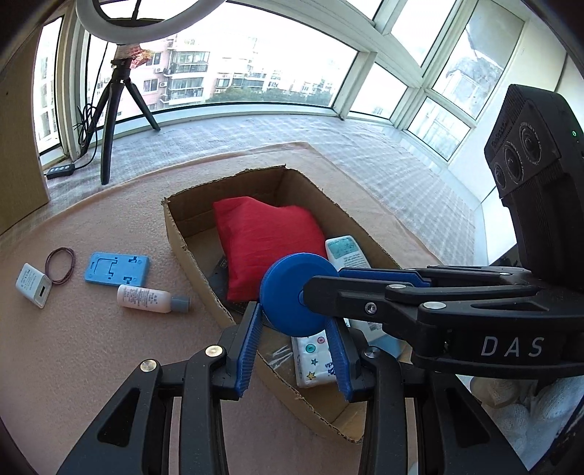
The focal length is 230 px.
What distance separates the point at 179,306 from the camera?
17.7 centimetres

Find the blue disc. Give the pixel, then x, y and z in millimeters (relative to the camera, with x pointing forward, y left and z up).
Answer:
(285,299), at (118, 4, -27)

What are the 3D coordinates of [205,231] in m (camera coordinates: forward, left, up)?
(0.247, 0.102, 0.021)

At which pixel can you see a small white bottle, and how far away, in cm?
(146,299), 16.4 cm

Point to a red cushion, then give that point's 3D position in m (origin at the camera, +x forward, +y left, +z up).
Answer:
[266, 237], at (0.201, 0.024, 0.011)

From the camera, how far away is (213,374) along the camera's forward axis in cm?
6.7

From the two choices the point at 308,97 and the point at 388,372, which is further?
the point at 308,97

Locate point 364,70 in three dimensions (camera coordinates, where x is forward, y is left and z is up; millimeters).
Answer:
(627, -272, 684)

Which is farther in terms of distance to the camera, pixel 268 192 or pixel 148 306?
pixel 268 192

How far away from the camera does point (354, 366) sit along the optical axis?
7.0 centimetres

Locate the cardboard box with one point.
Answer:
(190, 252)

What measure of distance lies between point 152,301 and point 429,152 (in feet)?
5.184

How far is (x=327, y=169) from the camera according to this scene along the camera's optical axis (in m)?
0.444

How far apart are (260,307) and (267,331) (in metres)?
0.097

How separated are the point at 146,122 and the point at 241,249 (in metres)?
0.415

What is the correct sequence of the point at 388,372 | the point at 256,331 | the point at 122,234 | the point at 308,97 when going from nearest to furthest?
the point at 388,372
the point at 256,331
the point at 122,234
the point at 308,97

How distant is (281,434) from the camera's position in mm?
145

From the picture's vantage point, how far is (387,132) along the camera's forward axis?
38.37 inches

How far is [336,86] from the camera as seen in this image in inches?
27.38

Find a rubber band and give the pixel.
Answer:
(60, 265)

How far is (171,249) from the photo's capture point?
0.222 meters

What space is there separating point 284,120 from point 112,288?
60.5cm

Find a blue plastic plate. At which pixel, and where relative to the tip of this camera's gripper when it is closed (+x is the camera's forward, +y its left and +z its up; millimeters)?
(117, 268), offset (47, 180, 15)
